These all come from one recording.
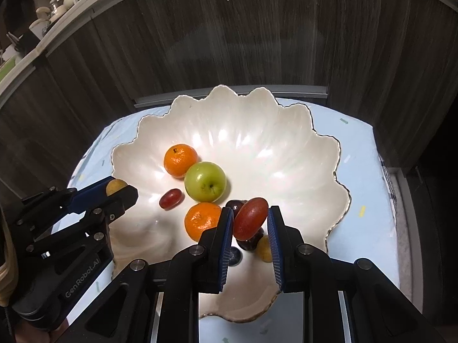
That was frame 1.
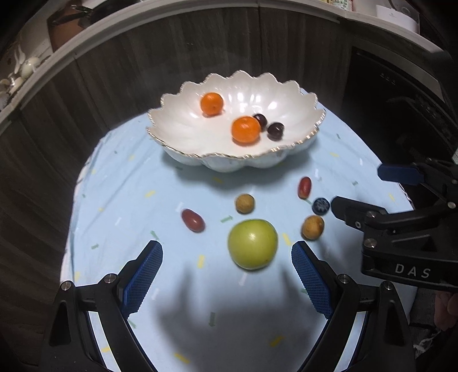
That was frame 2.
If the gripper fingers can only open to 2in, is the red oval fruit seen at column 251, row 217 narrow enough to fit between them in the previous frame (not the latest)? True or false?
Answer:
true
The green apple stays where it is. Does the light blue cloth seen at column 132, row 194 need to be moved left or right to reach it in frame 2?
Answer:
right
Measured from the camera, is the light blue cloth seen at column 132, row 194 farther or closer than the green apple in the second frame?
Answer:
farther
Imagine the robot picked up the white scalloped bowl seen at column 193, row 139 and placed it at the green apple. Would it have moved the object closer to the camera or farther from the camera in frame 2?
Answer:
closer
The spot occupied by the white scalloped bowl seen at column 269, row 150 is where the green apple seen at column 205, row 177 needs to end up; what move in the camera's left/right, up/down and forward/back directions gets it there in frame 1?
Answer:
right by 2.9in; up by 1.3in; forward by 2.1in
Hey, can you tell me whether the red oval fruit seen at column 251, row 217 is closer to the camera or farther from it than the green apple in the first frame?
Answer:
closer
